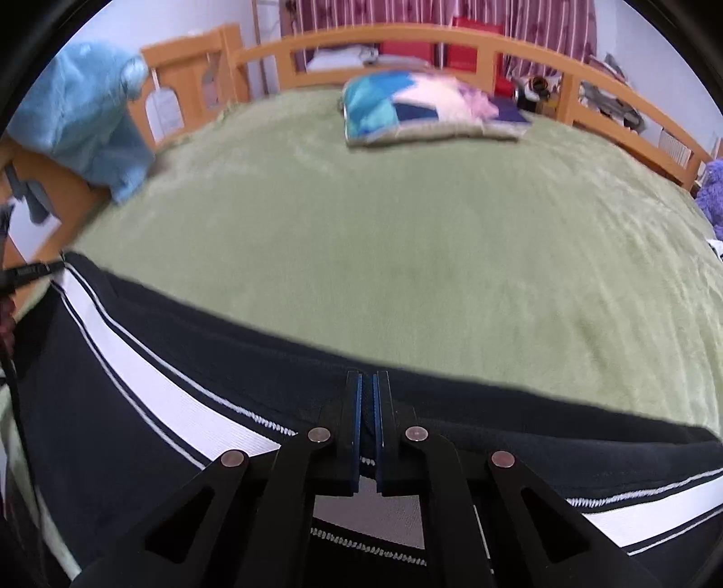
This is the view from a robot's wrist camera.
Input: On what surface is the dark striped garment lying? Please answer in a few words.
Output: A bed with a green cover
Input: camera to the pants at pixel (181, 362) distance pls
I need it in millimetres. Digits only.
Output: 156
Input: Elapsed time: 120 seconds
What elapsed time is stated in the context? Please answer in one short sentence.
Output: The stated elapsed time is 120 seconds.
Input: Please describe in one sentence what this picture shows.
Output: A gripper is positioned over a black garment with white stripes that is spread across a bed, with a patterned pillow lying farther back.
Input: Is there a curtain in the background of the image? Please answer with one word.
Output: Yes
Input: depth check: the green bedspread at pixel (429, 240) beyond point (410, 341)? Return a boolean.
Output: True
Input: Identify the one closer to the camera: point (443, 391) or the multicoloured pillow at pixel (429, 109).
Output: point (443, 391)
